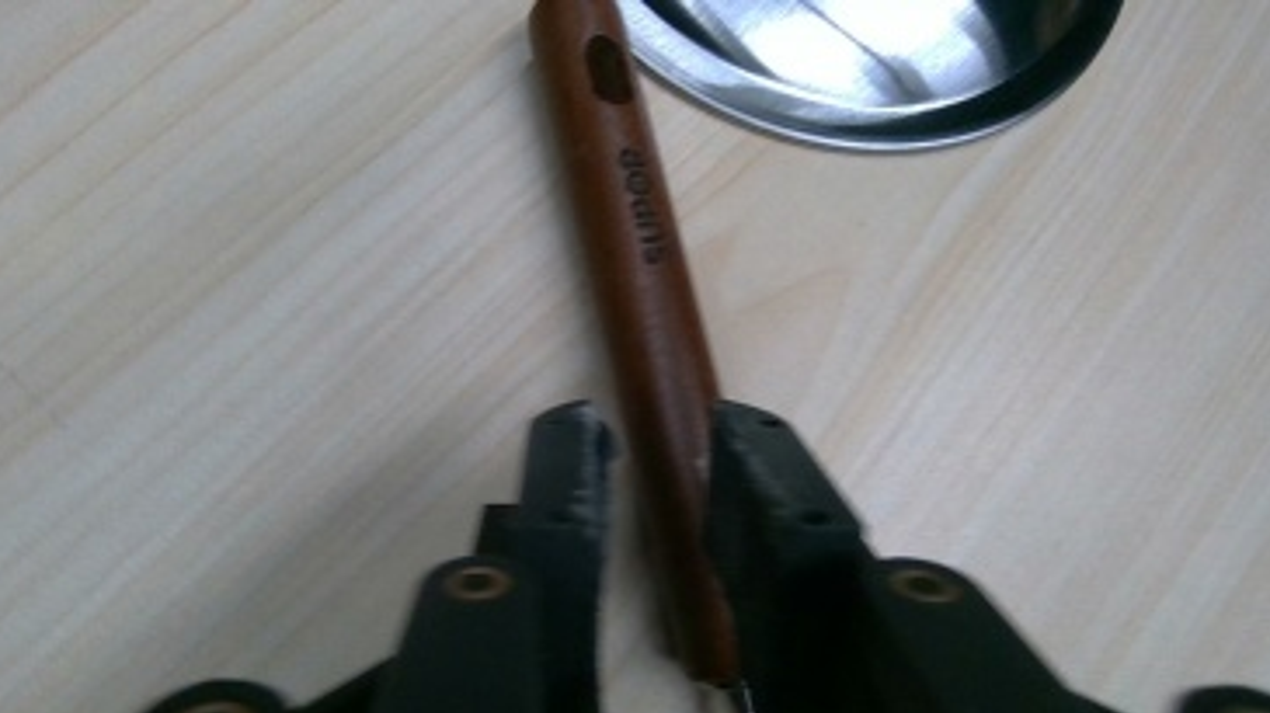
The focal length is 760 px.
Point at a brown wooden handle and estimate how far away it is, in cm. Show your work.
Pixel: (579, 43)
Edge pixels: (609, 346), (700, 325)
Apparent span = sqrt((700 - 609)^2 + (346 - 325)^2) = 93 px
Real span: about 1.7 cm
Distance from the camera = focal length * real span / apparent span = 760 * 1.7 / 93 = 13.9 cm
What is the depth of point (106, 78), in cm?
13.9
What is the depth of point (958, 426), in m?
0.15
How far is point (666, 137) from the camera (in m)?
0.15
